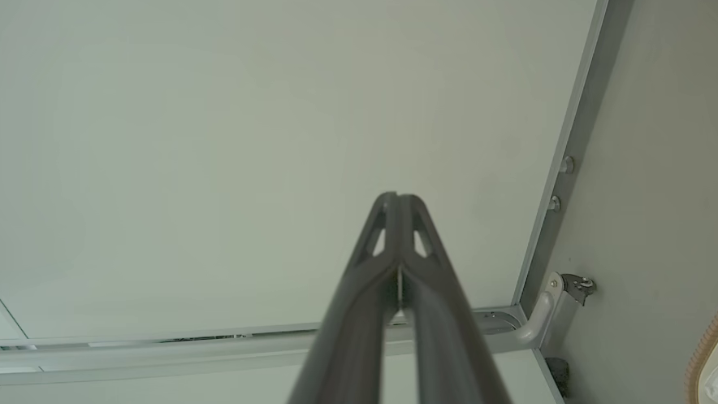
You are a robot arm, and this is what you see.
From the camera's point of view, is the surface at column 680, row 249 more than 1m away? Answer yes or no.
no
